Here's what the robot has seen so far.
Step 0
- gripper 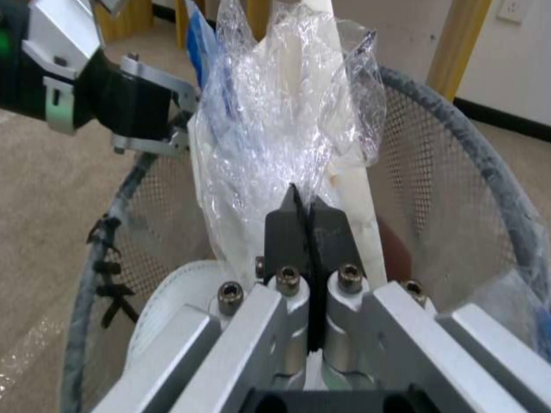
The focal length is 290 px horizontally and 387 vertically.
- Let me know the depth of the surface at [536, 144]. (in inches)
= 44.2
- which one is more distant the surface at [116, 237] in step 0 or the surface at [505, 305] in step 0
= surface at [116, 237] in step 0
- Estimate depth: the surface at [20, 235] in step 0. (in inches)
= 21.1
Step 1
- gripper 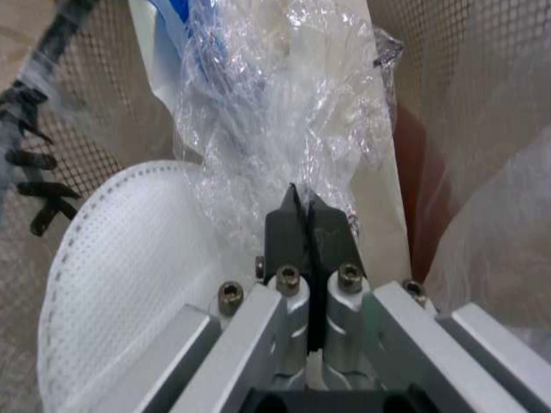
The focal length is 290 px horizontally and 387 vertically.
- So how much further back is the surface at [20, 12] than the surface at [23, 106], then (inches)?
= 34.0
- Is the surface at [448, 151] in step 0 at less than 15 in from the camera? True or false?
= True.
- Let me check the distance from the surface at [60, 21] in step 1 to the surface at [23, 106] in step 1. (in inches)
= 1.5
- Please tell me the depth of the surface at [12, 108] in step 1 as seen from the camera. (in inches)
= 5.0
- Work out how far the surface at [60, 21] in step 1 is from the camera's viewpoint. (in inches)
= 5.5
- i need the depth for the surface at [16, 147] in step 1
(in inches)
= 5.0
